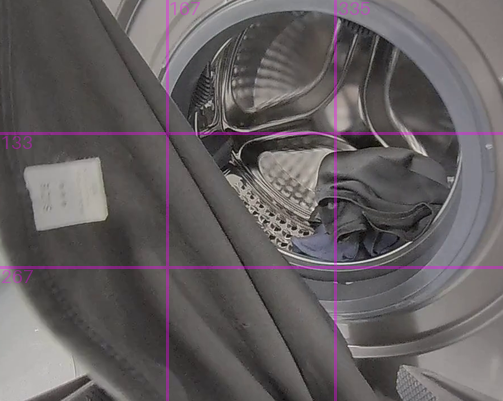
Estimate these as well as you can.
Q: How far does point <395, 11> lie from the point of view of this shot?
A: Approx. 0.157 m.
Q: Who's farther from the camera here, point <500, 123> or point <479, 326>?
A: Point <479, 326>.
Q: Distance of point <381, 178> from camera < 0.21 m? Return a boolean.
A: False
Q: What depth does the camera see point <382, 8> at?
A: Approx. 0.160 m.
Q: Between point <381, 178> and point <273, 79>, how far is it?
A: Approx. 0.286 m.
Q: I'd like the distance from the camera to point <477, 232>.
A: Approx. 0.192 m.
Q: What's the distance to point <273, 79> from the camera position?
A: Approx. 0.504 m.
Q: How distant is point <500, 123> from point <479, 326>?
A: Approx. 0.193 m.
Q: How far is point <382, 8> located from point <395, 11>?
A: Approx. 0.008 m.
